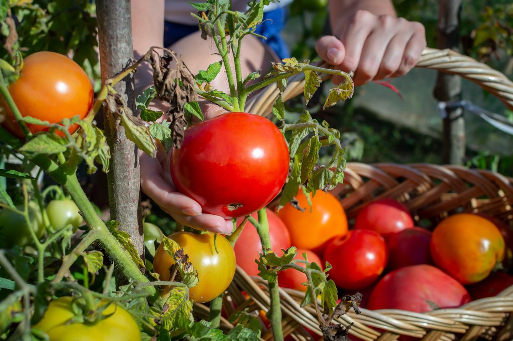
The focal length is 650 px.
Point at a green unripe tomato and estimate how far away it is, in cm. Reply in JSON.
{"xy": [63, 214], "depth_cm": 64.8}
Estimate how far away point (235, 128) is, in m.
0.423
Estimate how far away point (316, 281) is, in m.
0.464
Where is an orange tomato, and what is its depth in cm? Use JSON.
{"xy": [467, 247], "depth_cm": 69.9}
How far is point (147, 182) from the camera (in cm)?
45.6
